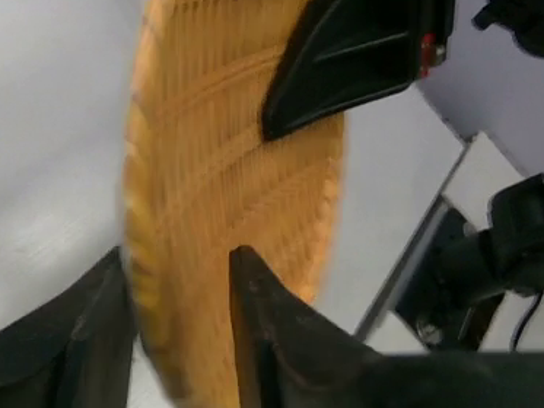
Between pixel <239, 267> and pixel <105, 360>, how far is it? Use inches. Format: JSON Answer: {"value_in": 1.4}
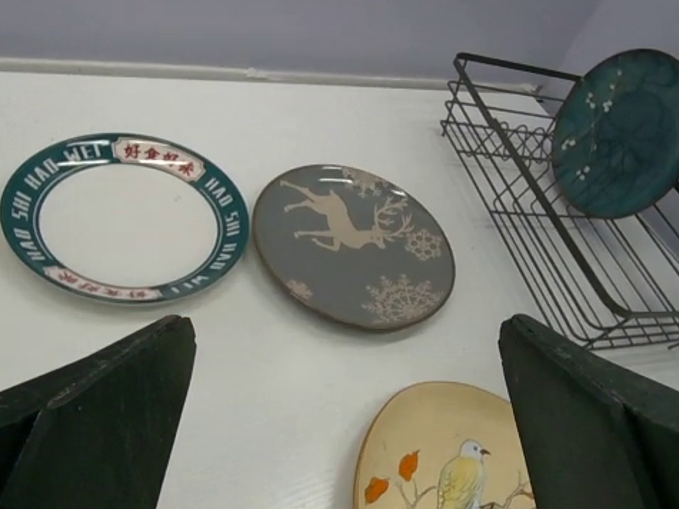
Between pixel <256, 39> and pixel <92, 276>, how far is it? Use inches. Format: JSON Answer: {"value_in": 15.8}
